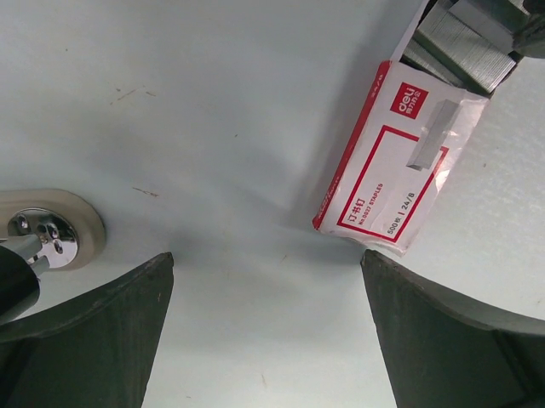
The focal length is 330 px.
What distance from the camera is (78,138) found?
0.127 metres

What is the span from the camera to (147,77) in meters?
0.118

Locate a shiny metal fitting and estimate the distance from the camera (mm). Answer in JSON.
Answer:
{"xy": [43, 230], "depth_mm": 129}

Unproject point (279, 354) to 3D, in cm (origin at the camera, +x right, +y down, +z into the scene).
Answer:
(0.2, 7.8, 17.6)

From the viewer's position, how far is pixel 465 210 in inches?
5.55

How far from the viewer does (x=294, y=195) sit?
138 mm

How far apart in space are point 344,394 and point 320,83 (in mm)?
170

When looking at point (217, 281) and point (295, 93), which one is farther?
point (217, 281)

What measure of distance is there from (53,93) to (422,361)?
0.146 metres

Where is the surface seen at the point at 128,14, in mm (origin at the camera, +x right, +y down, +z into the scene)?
(-49, -64, 110)

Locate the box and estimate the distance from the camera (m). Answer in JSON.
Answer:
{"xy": [396, 170], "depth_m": 0.124}

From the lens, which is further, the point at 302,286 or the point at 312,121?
the point at 302,286

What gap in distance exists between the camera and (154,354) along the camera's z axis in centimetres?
10.3

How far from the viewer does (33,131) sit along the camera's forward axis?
126 millimetres

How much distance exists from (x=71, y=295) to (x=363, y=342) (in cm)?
14.7

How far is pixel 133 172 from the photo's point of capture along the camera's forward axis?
0.133m

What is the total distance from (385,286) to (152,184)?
0.097 metres

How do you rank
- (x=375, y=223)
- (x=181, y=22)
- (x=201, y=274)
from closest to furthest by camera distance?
1. (x=181, y=22)
2. (x=375, y=223)
3. (x=201, y=274)

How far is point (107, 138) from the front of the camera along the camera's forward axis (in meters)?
0.127
